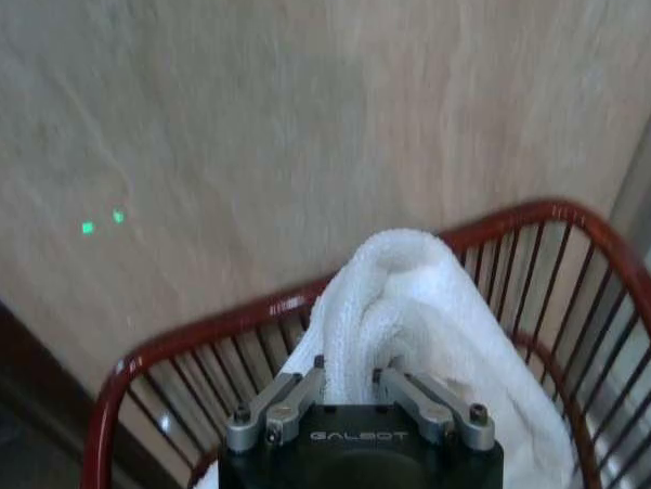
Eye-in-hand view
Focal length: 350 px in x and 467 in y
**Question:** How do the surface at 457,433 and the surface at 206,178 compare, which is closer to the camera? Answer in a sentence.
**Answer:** The surface at 457,433 sits closer.

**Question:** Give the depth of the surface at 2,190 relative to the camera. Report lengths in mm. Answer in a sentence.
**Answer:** The camera is 199 millimetres from the surface at 2,190.

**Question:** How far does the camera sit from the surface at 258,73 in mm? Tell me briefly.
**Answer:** 196 millimetres, roughly.

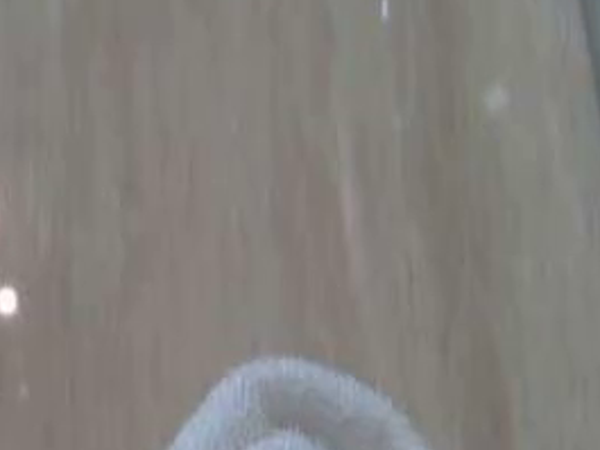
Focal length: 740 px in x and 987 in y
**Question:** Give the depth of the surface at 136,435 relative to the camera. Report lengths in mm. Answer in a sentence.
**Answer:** The camera is 266 millimetres from the surface at 136,435.

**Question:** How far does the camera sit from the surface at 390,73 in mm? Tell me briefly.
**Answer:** 345 millimetres, roughly.

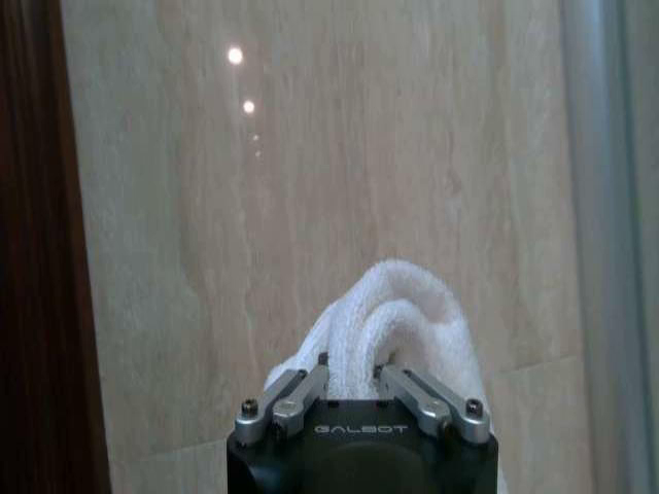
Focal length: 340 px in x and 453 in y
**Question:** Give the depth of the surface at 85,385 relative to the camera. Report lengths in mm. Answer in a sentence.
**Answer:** The camera is 279 millimetres from the surface at 85,385.

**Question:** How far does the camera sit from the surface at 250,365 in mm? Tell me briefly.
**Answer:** 296 millimetres, roughly.

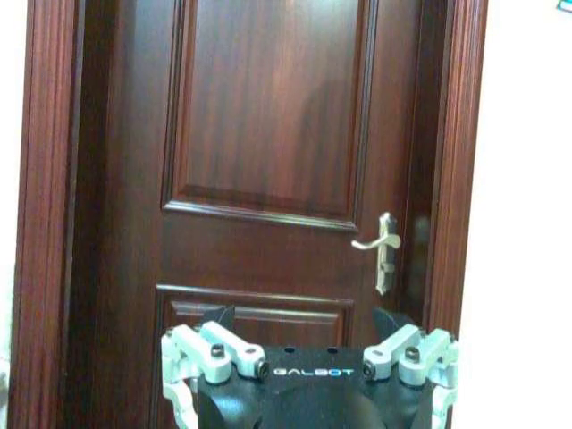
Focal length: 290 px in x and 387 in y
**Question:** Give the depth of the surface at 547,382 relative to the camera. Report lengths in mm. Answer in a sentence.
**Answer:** The camera is 645 millimetres from the surface at 547,382.

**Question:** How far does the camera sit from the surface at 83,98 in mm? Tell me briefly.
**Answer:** 507 millimetres, roughly.

